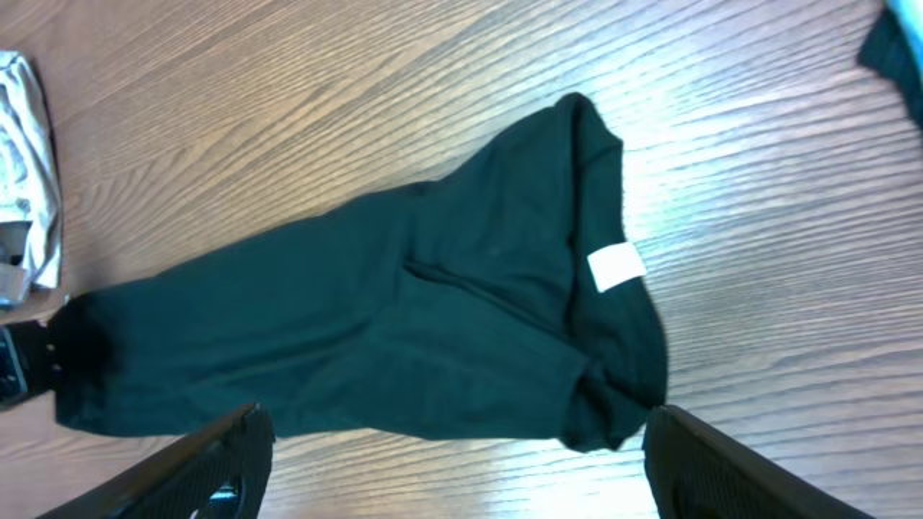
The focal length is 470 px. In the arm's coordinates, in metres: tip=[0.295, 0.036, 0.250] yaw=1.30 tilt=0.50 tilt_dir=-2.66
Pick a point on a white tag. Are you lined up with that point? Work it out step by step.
White tag: at (616, 265)
Where the gripper would land: (583, 283)
Error right in the picture: about 0.022 m
Error up in the picture: about 0.012 m
Picture right, in the arm's axes = (cos(yaw), sin(yaw)) = (cos(1.30), sin(1.30)) = (0.267, 0.964)
Picture up, in the arm's axes = (-sin(yaw), cos(yaw)) = (-0.964, 0.267)
Move = error right * picture right + error up * picture up = 0.022 * (0.267, 0.964) + 0.012 * (-0.964, 0.267) = (-0.006, 0.024) m
New position = tip + move = (0.295, 0.036) + (-0.006, 0.024) = (0.289, 0.060) m
Length of the move = sqrt((-0.006)^2 + 0.024^2) = 0.025 m
Lined up (within 0.02 m)? 0.025 >= 0.02, so no
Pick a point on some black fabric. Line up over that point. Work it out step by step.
Black fabric: at (886, 55)
Where the gripper would land: (583, 283)
Error right in the picture: about 0.164 m
Error up in the picture: about 0.137 m
Picture right, in the arm's axes = (cos(yaw), sin(yaw)) = (cos(1.30), sin(1.30)) = (0.267, 0.964)
Picture up, in the arm's axes = (-sin(yaw), cos(yaw)) = (-0.964, 0.267)
Move = error right * picture right + error up * picture up = 0.164 * (0.267, 0.964) + 0.137 * (-0.964, 0.267) = (-0.088, 0.195) m
New position = tip + move = (0.295, 0.036) + (-0.088, 0.195) = (0.207, 0.231) m
Length of the move = sqrt((-0.088)^2 + 0.195^2) = 0.214 m
Lined up already (within 0.02 m)? 0.214 >= 0.02, so no
